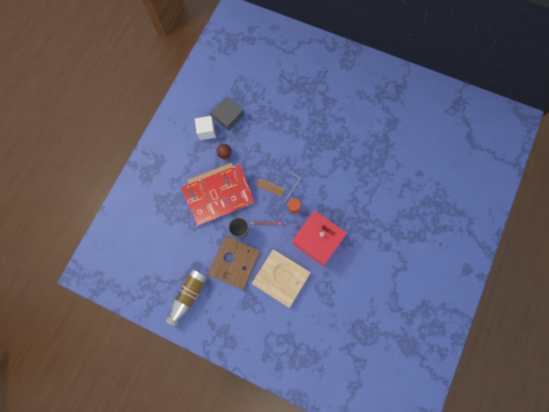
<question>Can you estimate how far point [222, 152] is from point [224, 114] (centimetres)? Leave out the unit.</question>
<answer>12.0</answer>
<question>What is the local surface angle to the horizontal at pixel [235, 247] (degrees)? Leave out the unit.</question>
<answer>0</answer>
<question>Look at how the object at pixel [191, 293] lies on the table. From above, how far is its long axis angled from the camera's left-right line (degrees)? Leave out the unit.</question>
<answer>61</answer>
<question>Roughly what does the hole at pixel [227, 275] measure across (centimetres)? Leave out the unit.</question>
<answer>2.0</answer>
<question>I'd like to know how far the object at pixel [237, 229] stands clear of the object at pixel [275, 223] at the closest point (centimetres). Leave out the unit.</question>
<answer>1.3</answer>
